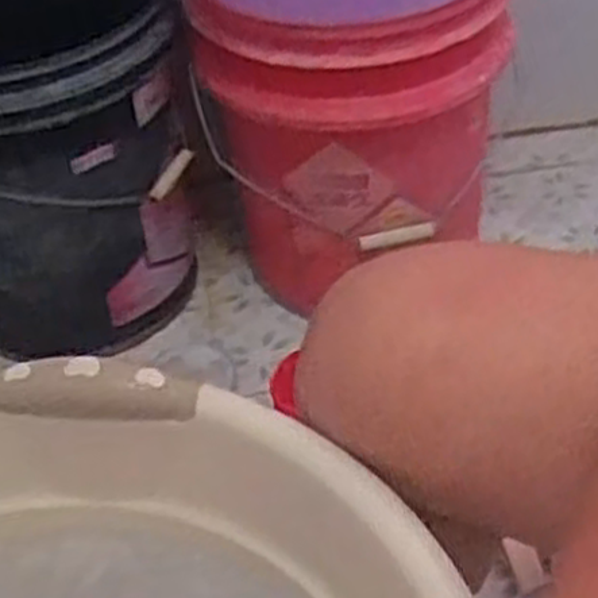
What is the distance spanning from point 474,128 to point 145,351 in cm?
45.5

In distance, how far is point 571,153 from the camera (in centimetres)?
133.8

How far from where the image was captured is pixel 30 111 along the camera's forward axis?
2.972ft

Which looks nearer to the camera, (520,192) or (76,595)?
(76,595)

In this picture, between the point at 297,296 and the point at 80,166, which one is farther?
the point at 297,296

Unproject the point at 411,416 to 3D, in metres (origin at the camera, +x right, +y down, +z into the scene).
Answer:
(0.049, 0.051, 0.448)

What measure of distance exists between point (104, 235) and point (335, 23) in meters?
0.344

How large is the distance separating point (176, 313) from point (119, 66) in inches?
13.48

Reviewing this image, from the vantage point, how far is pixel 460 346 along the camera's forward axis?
43.7cm

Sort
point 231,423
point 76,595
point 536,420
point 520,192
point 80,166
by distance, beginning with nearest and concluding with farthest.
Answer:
point 536,420 < point 231,423 < point 76,595 < point 80,166 < point 520,192

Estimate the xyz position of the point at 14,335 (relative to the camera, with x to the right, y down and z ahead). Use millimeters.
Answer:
(-308, 38, 1132)

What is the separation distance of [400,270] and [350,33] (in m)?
0.441

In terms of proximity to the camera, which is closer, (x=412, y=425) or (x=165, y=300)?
(x=412, y=425)

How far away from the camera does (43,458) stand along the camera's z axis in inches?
21.52

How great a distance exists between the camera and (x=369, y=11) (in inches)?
33.30

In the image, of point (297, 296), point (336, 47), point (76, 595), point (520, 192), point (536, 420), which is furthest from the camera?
point (520, 192)

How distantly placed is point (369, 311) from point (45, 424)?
0.605 ft

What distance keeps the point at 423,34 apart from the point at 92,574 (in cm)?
53.3

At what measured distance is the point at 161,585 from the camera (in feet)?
1.779

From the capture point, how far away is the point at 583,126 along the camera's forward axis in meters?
1.342

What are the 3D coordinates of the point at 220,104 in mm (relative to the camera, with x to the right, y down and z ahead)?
(-73, -181, 949)

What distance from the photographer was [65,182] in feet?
3.210

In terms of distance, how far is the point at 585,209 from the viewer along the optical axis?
1.256 metres
